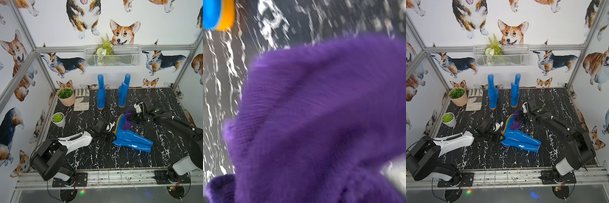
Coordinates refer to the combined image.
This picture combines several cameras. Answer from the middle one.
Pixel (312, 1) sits 0.202m from the camera.
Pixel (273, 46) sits 0.236m from the camera.
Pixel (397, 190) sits 0.174m from the camera.
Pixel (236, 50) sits 0.276m from the camera.
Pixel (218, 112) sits 0.326m from the camera.
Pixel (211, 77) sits 0.325m from the camera.
